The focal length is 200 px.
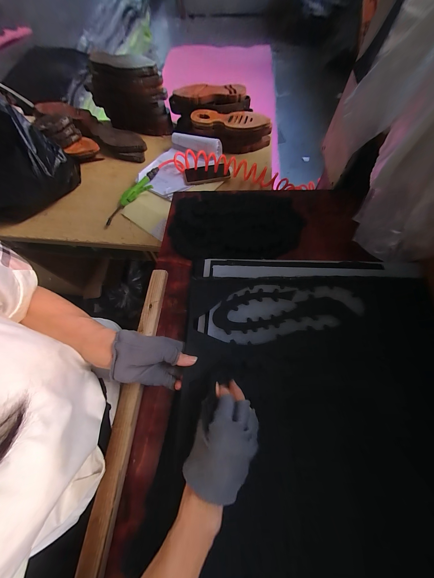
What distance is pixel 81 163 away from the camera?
0.762 m

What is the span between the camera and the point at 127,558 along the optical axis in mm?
280

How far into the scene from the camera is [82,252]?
2.519 feet

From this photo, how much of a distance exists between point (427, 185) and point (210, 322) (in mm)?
345

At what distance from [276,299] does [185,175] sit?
0.603 metres

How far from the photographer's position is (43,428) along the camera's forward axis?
193mm

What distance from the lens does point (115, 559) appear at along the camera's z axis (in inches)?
11.25

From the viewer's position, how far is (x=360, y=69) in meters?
0.408

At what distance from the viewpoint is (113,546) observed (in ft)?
0.959

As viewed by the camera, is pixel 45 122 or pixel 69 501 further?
pixel 45 122

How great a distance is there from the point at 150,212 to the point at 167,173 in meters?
0.188

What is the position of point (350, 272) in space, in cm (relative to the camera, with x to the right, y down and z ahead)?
(25.5, -3.1, 37.4)

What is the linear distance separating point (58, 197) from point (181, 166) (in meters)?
0.434

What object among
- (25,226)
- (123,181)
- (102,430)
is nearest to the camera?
(102,430)

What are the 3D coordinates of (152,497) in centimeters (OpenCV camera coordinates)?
(-10.1, 32.4, 30.4)

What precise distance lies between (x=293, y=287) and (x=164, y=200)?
53.4 cm

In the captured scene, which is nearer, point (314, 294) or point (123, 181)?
point (314, 294)

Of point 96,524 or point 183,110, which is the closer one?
point 96,524

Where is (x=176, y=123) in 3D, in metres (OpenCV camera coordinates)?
(-0.177, -0.716, 0.846)

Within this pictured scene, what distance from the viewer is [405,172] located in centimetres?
26.1

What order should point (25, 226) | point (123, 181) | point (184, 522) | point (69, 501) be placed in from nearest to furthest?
point (184, 522) → point (69, 501) → point (25, 226) → point (123, 181)

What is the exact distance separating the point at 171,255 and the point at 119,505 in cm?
47.1

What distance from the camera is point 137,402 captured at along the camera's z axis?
1.150ft
